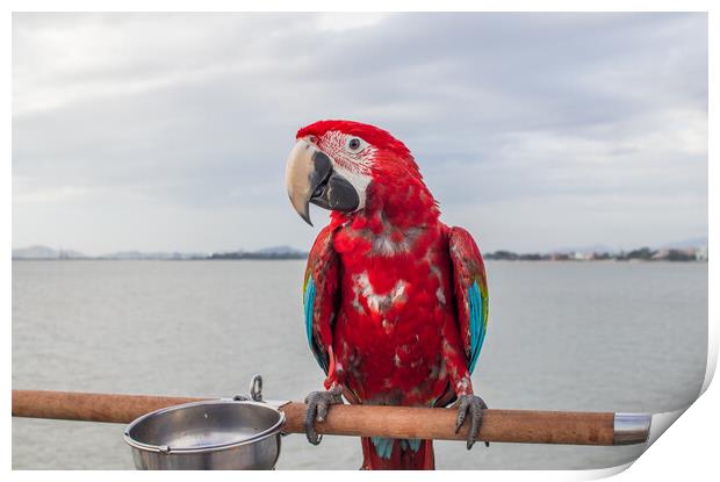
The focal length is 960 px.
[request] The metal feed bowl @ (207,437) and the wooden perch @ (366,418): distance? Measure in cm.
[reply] 18.0 cm
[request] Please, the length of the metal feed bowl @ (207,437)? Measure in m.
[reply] 0.164 m
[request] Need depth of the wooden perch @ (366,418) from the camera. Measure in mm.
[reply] 1027 mm
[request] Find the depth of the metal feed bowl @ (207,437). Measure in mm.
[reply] 1057 mm
